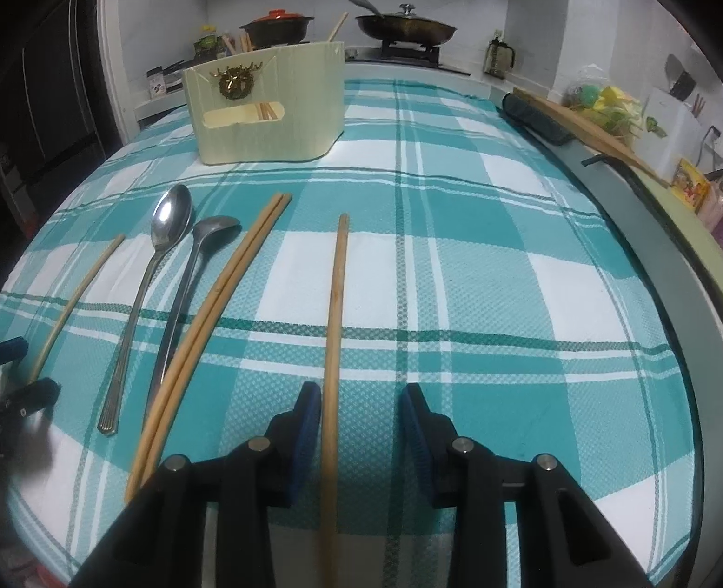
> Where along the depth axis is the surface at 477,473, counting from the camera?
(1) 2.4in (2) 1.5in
1
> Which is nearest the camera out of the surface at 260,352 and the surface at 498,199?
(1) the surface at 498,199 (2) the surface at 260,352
2
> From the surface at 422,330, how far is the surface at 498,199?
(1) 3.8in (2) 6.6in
2
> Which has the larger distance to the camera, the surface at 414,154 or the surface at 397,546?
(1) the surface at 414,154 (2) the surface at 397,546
1
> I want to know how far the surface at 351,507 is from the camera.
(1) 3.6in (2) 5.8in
1
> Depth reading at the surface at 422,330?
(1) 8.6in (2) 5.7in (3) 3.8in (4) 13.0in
2
